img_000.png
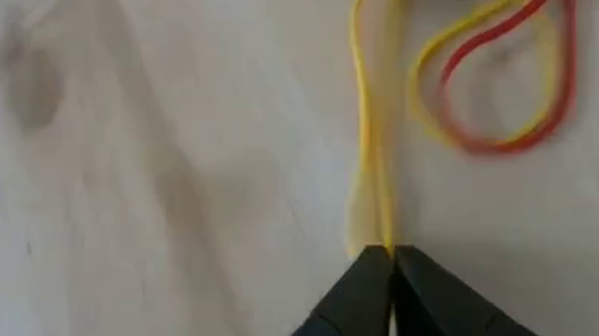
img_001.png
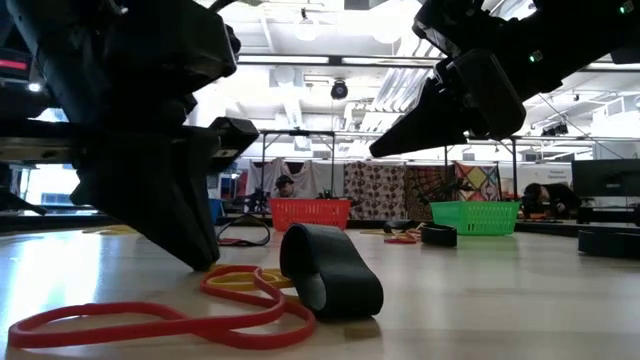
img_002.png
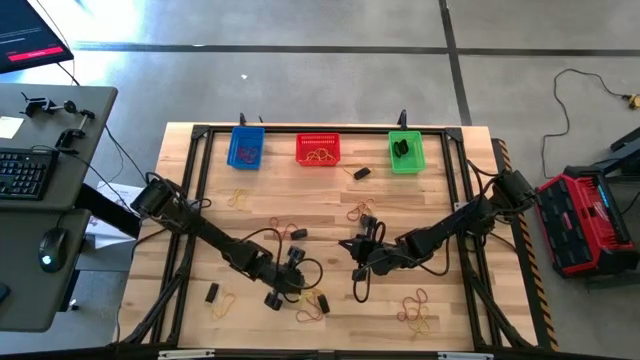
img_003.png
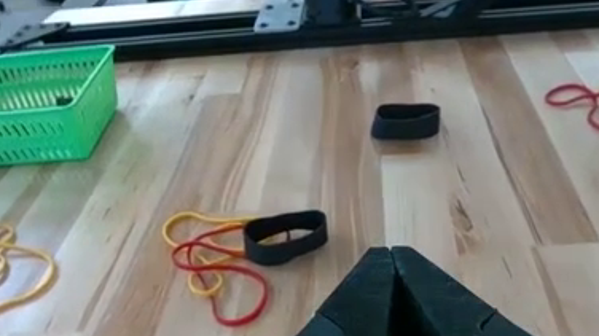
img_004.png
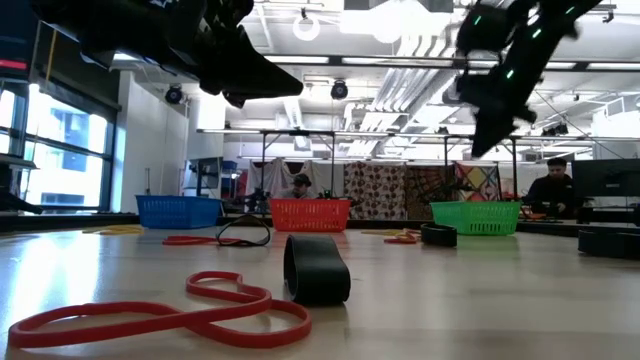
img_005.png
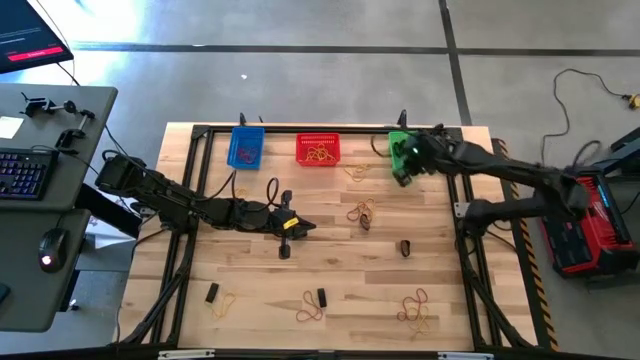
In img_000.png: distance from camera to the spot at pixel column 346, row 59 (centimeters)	12.6
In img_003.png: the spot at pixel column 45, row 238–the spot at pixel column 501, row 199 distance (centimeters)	31.8
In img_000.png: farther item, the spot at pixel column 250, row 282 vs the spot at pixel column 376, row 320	spot at pixel column 250, row 282
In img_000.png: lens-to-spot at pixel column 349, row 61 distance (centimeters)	12.5
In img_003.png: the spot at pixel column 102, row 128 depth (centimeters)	47.7
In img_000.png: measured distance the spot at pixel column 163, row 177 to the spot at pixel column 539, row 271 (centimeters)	8.9
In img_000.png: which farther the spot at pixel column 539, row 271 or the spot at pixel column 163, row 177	spot at pixel column 163, row 177
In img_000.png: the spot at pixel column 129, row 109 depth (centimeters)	13.8
